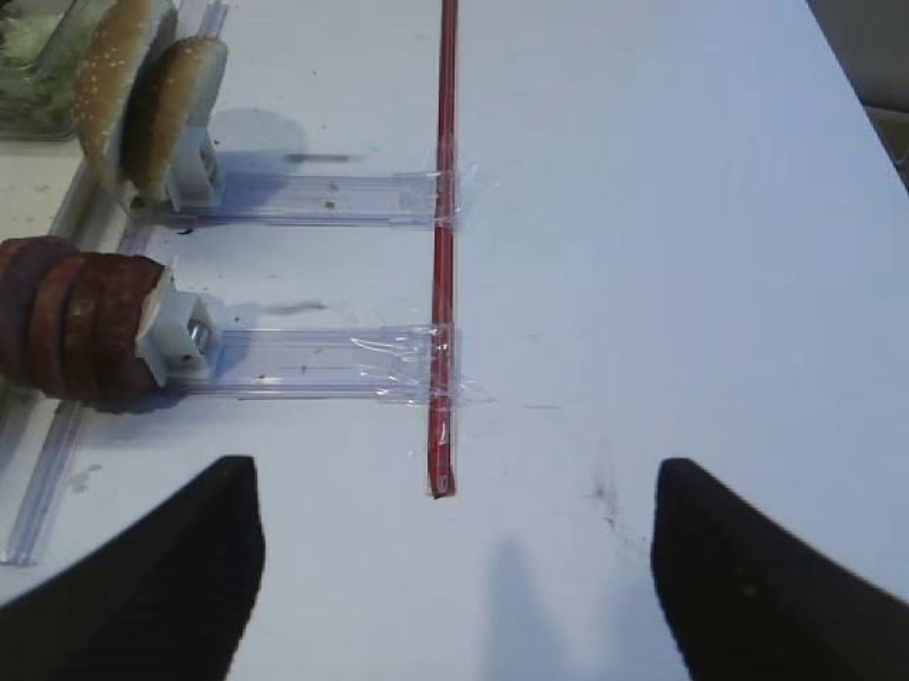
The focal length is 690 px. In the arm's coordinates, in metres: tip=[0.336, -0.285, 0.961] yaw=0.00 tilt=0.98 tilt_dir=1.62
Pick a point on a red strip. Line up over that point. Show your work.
Red strip: at (445, 240)
Going straight down, the gripper lands at: (484, 663)
Offset right in the image ≈ -0.017 m
Offset up in the image ≈ 0.208 m
Image right, in the arm's axes = (cos(yaw), sin(yaw)) = (cos(0.00), sin(0.00)) = (1.000, 0.000)
Image up, in the arm's axes = (-sin(yaw), cos(yaw)) = (0.000, 1.000)
Move = offset right · image right + offset up · image up = -0.017 · (1.000, 0.000) + 0.208 · (0.000, 1.000) = (-0.017, 0.208) m
New position = tip + move = (0.336, -0.285) + (-0.017, 0.208) = (0.319, -0.077) m
Length of the move = √((-0.017)² + 0.208²) = 0.209 m
Lined up to begin with (within 0.02 m)? 0.209 ≥ 0.02, so no
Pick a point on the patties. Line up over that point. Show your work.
Patties: at (73, 319)
Going straight down, the gripper lands at: (484, 663)
Offset right in the image ≈ -0.157 m
Offset up in the image ≈ 0.114 m
Image right, in the arm's axes = (cos(yaw), sin(yaw)) = (cos(0.00), sin(0.00)) = (1.000, 0.000)
Image up, in the arm's axes = (-sin(yaw), cos(yaw)) = (0.000, 1.000)
Move = offset right · image right + offset up · image up = -0.157 · (1.000, 0.000) + 0.114 · (0.000, 1.000) = (-0.157, 0.114) m
New position = tip + move = (0.336, -0.285) + (-0.157, 0.114) = (0.179, -0.171) m
Length of the move = √((-0.157)² + 0.114²) = 0.194 m
Lined up to begin with (within 0.02 m)? 0.194 ≥ 0.02, so no
